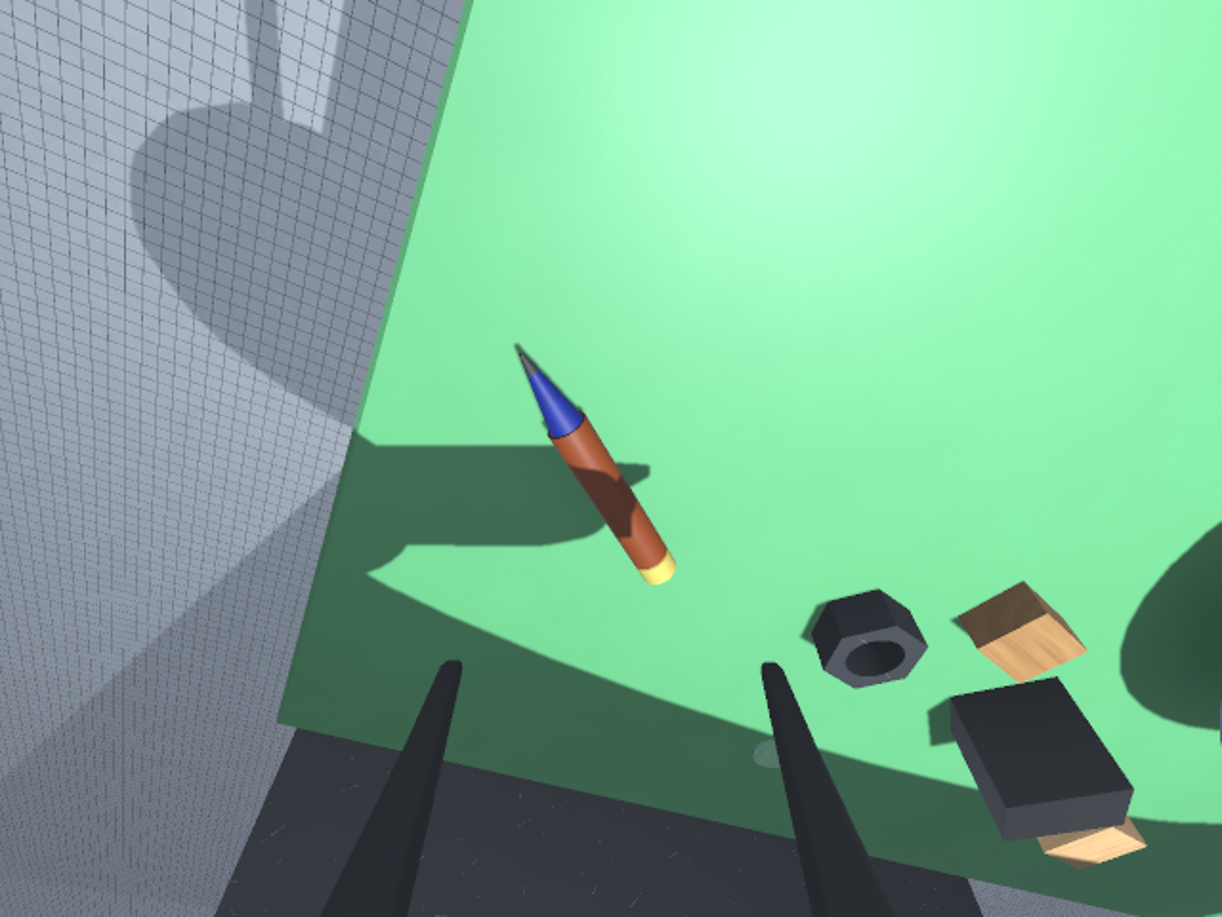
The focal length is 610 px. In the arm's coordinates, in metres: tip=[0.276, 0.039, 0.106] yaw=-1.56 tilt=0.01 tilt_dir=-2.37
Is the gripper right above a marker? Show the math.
Marker: at (600, 478)
Spot straight below the gripper: (610, 478)
Gap right in the image ~ -0.003 m
Gap up in the image ~ 0.001 m
Image right, in the arm's axes = (cos(yaw), sin(yaw)) = (cos(-1.56), sin(-1.56)) = (0.011, -1.000)
Image up, in the arm's axes = (-sin(yaw), cos(yaw)) = (1.000, 0.011)
Move = gap right * image right + gap up * image up = -0.003 * (0.011, -1.000) + 0.001 * (1.000, 0.011) = (0.001, 0.003) m
Target = tip + move = (0.276, 0.039) + (0.001, 0.003) = (0.277, 0.042) m
Distance to move = sqrt(0.001**2 + 0.003**2) = 0.003 m
Lined up (within 0.02 m)? 0.003 < 0.02, so yes
